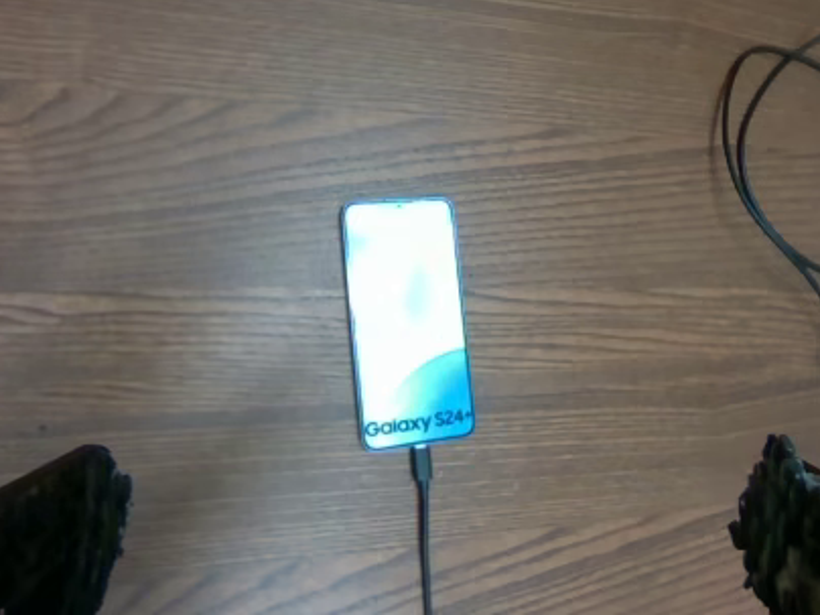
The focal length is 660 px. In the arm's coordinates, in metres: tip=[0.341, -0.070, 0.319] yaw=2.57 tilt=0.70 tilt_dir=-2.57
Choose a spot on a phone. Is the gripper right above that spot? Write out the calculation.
Phone: at (398, 230)
Going straight down, the gripper lands at: (261, 388)
Gap right in the image ≈ 0.081 m
Gap up in the image ≈ 0.102 m
Image right, in the arm's axes = (cos(yaw), sin(yaw)) = (cos(2.57), sin(2.57)) = (-0.841, 0.541)
Image up, in the arm's axes = (-sin(yaw), cos(yaw)) = (-0.541, -0.841)
Move = gap right * image right + gap up * image up = 0.081 * (-0.841, 0.541) + 0.102 * (-0.541, -0.841) = (-0.123, -0.042) m
Goal = tip + move = (0.341, -0.070) + (-0.123, -0.042) = (0.218, -0.112) m
Length of the move = sqrt((-0.123)^2 + (-0.042)^2) = 0.130 m
Lined up (within 0.02 m)? 0.130 >= 0.02, so no
